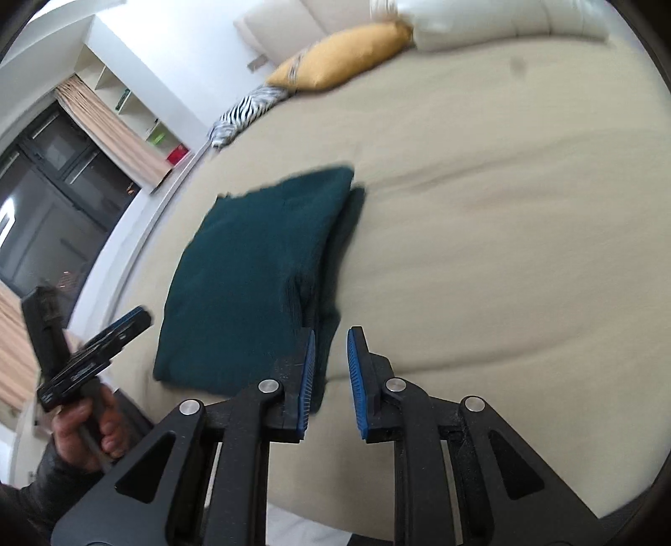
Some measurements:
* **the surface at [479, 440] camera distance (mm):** 58
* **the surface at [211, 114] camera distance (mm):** 1723
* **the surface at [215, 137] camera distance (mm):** 780
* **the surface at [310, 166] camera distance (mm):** 380
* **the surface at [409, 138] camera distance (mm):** 298
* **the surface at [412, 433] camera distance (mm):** 69
